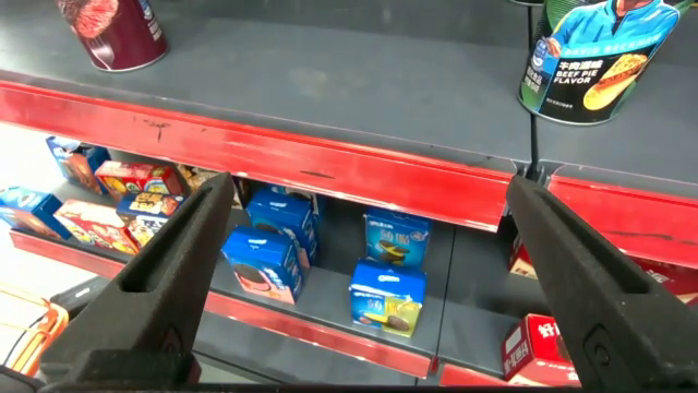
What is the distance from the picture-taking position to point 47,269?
1.183 m

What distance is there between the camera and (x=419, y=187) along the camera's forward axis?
239 mm

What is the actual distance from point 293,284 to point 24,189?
563 mm

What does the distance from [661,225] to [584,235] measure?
0.548 feet

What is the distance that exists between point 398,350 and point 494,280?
20.9cm

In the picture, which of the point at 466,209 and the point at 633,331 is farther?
the point at 466,209

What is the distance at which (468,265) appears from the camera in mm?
641

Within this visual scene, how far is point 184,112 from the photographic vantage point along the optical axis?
0.914 ft

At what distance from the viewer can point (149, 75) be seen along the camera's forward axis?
30.7 cm

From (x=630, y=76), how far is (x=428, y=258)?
0.482 meters

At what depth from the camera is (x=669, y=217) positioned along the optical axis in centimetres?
20.2

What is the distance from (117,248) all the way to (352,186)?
0.613 metres

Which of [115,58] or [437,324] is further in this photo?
[437,324]

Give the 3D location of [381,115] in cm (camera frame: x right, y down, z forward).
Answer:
(2.4, -5.8, 25.6)

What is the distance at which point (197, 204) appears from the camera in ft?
0.335

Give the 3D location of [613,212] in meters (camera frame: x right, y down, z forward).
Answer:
(0.157, 0.010, 0.210)

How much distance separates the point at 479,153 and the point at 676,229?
0.118 m

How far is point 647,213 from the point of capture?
204mm

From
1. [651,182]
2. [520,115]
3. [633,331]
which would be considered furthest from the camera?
[520,115]

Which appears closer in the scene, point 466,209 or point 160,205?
point 466,209

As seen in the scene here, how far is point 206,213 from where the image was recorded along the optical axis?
3.84 inches

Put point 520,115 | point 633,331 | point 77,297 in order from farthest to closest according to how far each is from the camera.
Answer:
point 77,297 > point 520,115 > point 633,331

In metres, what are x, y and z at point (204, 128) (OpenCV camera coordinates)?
(-0.108, -0.051, 0.267)
